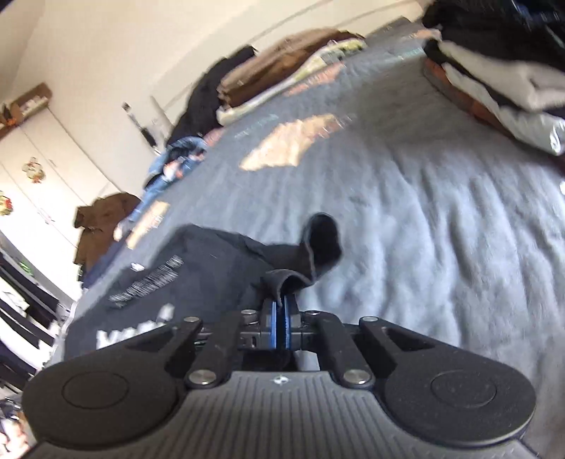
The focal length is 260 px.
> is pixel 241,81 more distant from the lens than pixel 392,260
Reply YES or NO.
YES
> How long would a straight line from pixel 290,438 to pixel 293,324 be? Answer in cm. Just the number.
7.4
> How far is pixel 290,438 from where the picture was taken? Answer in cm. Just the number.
3.7
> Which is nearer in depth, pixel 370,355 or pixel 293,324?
pixel 370,355
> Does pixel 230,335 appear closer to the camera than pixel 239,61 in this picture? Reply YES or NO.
YES
